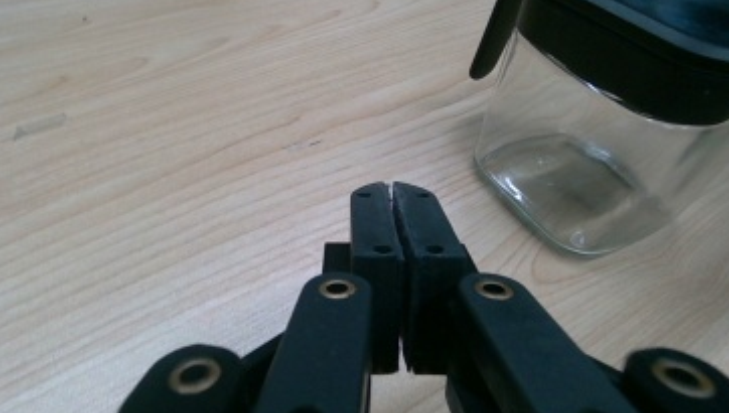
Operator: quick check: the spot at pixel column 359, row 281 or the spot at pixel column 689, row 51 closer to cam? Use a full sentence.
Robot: From the camera's viewpoint, the closer of the spot at pixel column 359, row 281 and the spot at pixel column 689, row 51 is the spot at pixel column 359, row 281.
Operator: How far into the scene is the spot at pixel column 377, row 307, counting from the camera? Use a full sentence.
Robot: From the lens, the spot at pixel column 377, row 307 is about 83 mm away.
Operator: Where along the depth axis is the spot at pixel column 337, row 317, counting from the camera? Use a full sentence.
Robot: The range from the camera to the spot at pixel column 337, row 317 is 67 mm.
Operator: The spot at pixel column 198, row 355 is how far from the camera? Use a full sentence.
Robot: The spot at pixel column 198, row 355 sits 60 mm from the camera.
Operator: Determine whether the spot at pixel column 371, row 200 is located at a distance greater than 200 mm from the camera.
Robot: nope
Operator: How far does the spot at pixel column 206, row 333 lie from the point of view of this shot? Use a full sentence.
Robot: The estimated depth of the spot at pixel column 206, row 333 from the camera is 197 mm.
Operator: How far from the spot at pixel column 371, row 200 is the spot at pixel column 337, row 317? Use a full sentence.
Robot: The real-world distance between the spot at pixel column 337, row 317 and the spot at pixel column 371, row 200 is approximately 49 mm.
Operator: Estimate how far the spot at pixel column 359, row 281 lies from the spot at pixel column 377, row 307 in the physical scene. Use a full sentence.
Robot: The Euclidean distance from the spot at pixel column 377, row 307 to the spot at pixel column 359, row 281 measures 10 mm.
